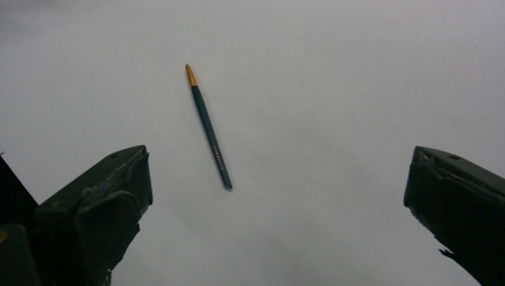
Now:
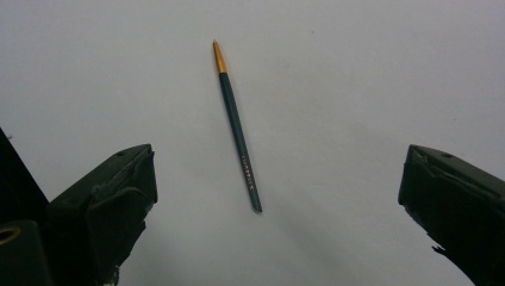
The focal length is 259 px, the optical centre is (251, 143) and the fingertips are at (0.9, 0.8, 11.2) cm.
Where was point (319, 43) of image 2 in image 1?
[275, 60]
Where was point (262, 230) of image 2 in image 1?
[233, 203]
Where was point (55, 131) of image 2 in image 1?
[45, 145]
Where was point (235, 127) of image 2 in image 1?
[206, 124]
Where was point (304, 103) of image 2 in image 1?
[265, 103]
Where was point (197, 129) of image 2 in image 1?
[173, 130]
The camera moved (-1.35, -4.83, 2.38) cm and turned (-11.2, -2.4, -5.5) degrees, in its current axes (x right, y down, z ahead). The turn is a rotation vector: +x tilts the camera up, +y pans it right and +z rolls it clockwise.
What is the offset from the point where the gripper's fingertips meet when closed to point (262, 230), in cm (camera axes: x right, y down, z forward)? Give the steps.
Same point in image 1: (233, 203)
Lens distortion: small
Corrected for the turn = (233, 203) rotated by (11.2, 2.4, 5.5) degrees = (241, 150)
Shift in y = 150 - 230 = -80 px
Pixels from centre = 150 - 143 = 7 px
Depth = (focal length * move down - pixels from centre * move ahead) / shift = (259 * (-4.83) - 7 * 2.38) / (-80) = (-1250.97 - 16.66) / (-80) = -1267.63 / (-80) = 15.8 cm
Right of the camera = (x - centre x) * depth / focal length = (262 - 251) * 15.8 / 259 = 0.7 cm
Down from the camera = (y - centre y) * depth / focal length = (230 - 143) * 15.8 / 259 = 5.3 cm
Offset = (right, down, depth) - fingertips = (0.7, 5.3, 15.8) - (0.9, 0.8, 11.2) = (-0.2, 4.5, 4.6) cm
Is that point where the fingertips would close? no
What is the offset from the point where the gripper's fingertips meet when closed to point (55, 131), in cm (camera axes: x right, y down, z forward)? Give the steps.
Same point in image 1: (45, 145)
Lens distortion: small
Corrected for the turn = (45, 145) rotated by (11.2, 2.4, 5.5) degrees = (60, 75)
Shift in y = 75 - 131 = -56 px
Pixels from centre = 75 - 143 = -68 px
Depth = (focal length * move down - pixels from centre * move ahead) / shift = (259 * (-4.83) - (-68) * 2.38) / (-56) = (-1250.97 - (-161.84)) / (-56) = -1089.13 / (-56) = 19.4 cm
Right of the camera = (x - centre x) * depth / focal length = (55 - 251) * 19.4 / 259 = -14.7 cm
Down from the camera = (y - centre y) * depth / focal length = (131 - 143) * 19.4 / 259 = -0.9 cm
Offset = (right, down, depth) - fingertips = (-14.7, -0.9, 19.4) - (0.9, 0.8, 11.2) = (-15.6, -1.7, 8.2) cm
Is that point where the fingertips would close? no
